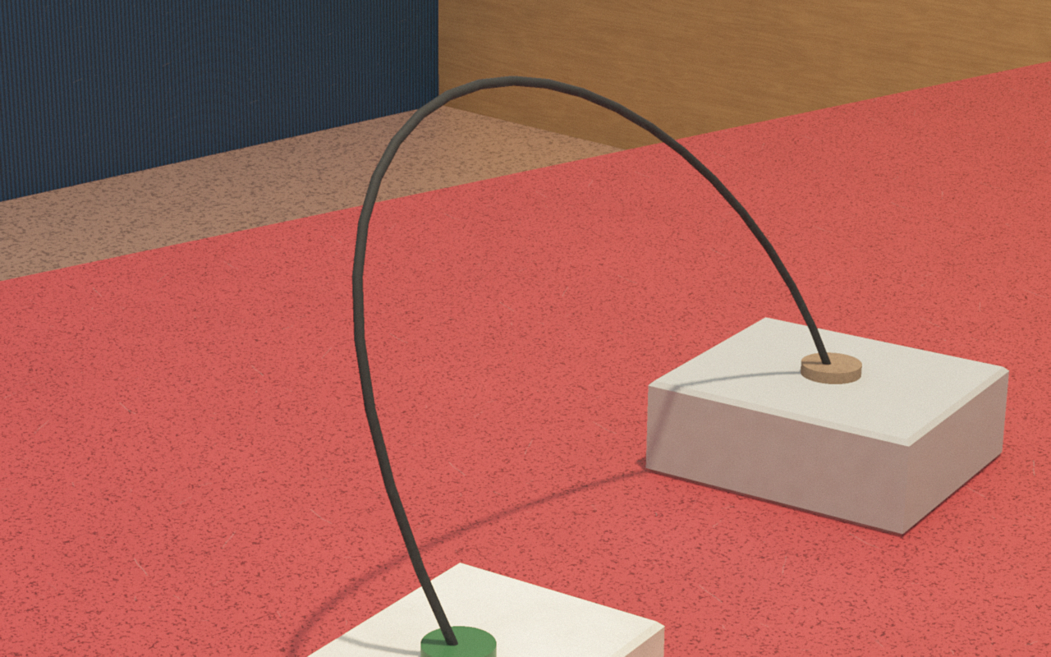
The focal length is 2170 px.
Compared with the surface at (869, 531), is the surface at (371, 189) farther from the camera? no
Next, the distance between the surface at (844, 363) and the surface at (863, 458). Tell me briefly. Roughly 2.6 inches.
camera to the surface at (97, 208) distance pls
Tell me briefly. The depth is 150.7 inches.
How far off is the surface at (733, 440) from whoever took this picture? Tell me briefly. That's 35.3 inches.
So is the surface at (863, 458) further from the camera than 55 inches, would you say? no
